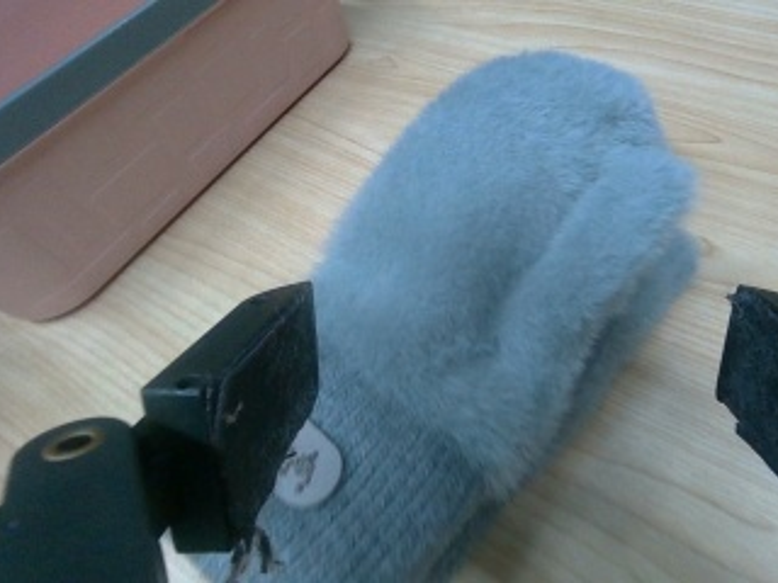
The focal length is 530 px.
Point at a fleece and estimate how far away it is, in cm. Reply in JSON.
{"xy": [504, 273], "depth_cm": 15.4}
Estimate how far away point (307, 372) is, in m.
0.095
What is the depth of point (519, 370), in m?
0.143
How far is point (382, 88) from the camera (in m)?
0.311
